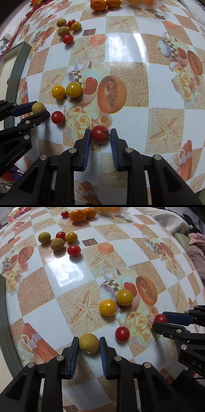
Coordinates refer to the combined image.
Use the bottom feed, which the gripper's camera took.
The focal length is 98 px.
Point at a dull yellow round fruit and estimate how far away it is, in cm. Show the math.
Location: (88, 346)
Edges: (79, 346), (99, 341)
Size in pixels = √((99 − 79)² + (346 − 341)²) = 21 px
Physical size ≈ 2.4 cm
Depth = focal length × physical size / size in pixels = 98 × 2.4 / 21 = 11.2 cm
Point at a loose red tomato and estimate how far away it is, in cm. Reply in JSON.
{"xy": [122, 333], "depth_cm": 11.5}
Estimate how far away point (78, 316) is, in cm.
13.1
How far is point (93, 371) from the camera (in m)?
0.12
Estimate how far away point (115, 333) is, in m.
0.12
